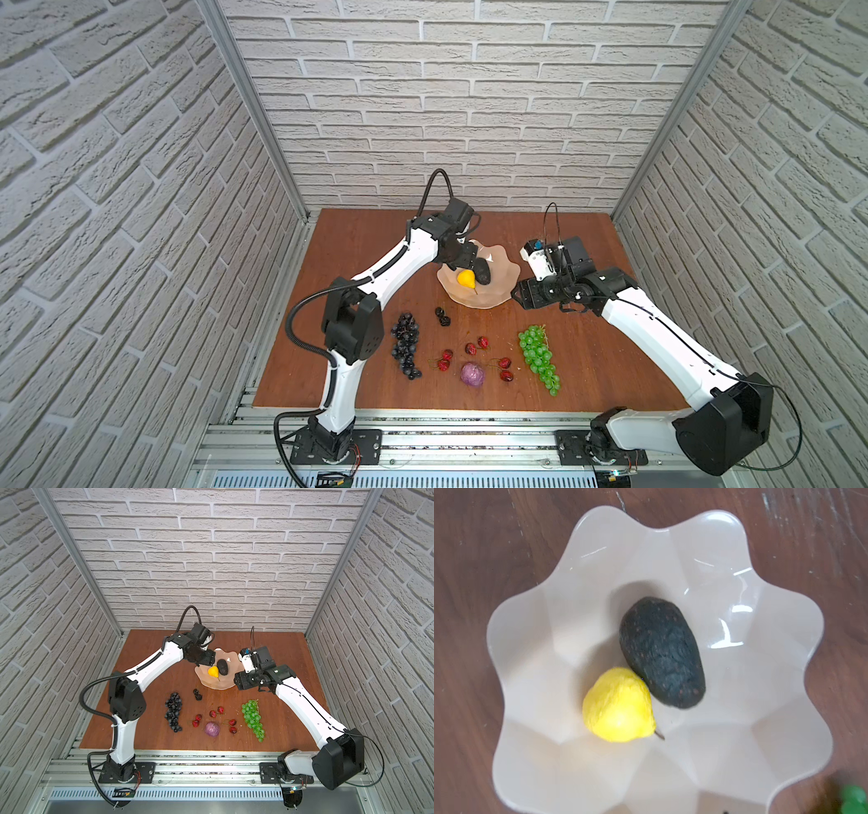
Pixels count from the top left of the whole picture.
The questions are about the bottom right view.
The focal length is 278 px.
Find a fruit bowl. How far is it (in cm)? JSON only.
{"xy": [765, 680], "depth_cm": 24.4}
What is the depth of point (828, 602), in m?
0.292
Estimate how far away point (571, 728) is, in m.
0.228
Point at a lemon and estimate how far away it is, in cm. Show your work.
Position in the image: (618, 706)
Opposite edges: (582, 712), (651, 699)
Apparent size = √((651 − 582)² + (712 − 699)²) = 70 px
True size ≈ 5.3 cm
Distance from the camera = focal length × true size ÷ apparent size = 278 × 5.3 ÷ 70 = 21.0 cm
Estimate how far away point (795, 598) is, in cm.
23.0
